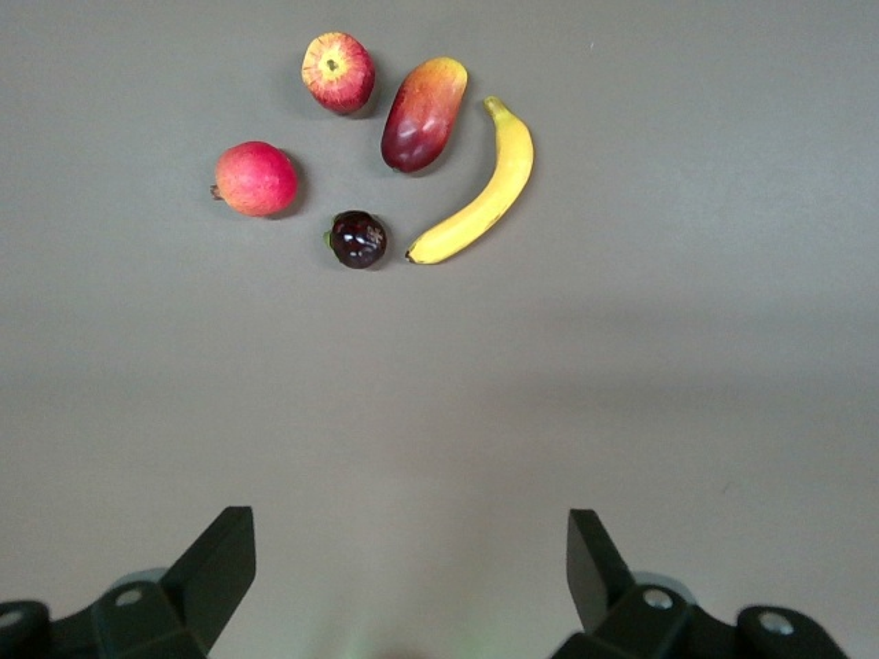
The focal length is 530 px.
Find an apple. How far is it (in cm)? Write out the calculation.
Position in the image: (337, 65)
Opposite edges: (302, 72), (374, 72)
Span in pixels = 374 - 302 = 72 px
Physical span ~ 6.8 cm
Distance = focal length * physical span / span in pixels = 530 * 6.8 / 72 = 50.1 cm
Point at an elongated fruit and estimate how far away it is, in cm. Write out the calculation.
Position in the image: (422, 116)
Opposite edges: (402, 170), (444, 57)
Span in pixels = sqrt((444 - 402)**2 + (170 - 57)**2) = 121 px
Physical span ~ 11.6 cm
Distance = focal length * physical span / span in pixels = 530 * 11.6 / 121 = 50.8 cm
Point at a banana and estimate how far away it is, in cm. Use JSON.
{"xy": [459, 229], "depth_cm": 55.5}
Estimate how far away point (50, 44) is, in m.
0.566
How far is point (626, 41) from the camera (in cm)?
55.4
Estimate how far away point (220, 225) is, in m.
0.596
